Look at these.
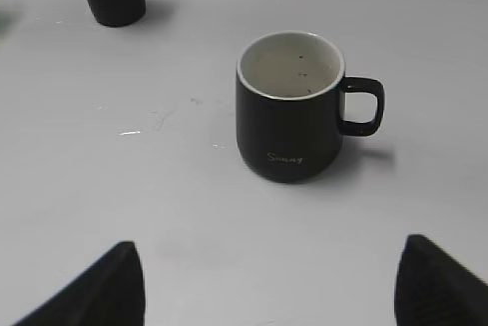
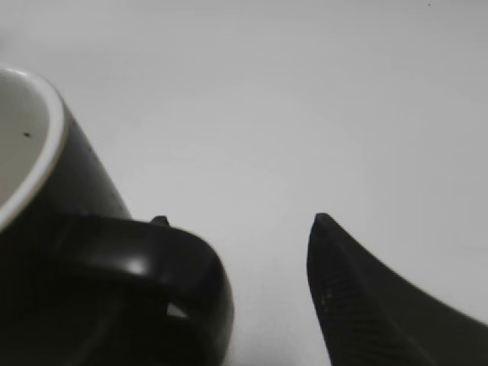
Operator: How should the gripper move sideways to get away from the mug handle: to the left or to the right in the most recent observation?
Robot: right
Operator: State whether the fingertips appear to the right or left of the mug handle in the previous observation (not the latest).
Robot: left
